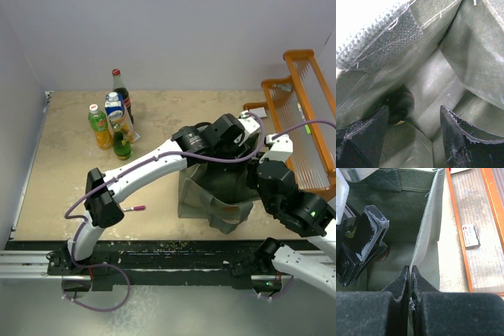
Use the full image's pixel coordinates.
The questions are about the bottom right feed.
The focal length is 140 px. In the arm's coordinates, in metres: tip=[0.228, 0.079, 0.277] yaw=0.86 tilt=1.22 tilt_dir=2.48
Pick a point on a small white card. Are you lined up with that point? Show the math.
Small white card: pixel (470, 234)
Going straight down, the gripper lands at: (422, 288)
Offset right in the picture ≈ 0.147 m
Offset up in the picture ≈ 0.150 m
Picture right, in the arm's axes = (cos(yaw), sin(yaw)) = (cos(0.86), sin(0.86)) = (0.652, 0.758)
Picture up, in the arm's axes = (-sin(yaw), cos(yaw)) = (-0.758, 0.652)
Move = offset right * picture right + offset up * picture up = 0.147 * (0.652, 0.758) + 0.150 * (-0.758, 0.652) = (-0.018, 0.209) m
Target = tip + move = (0.228, 0.079) + (-0.018, 0.209) = (0.210, 0.288) m
Length of the move = sqrt((-0.018)^2 + 0.209^2) = 0.210 m
Lined up (within 0.02 m)? 0.210 >= 0.02, so no
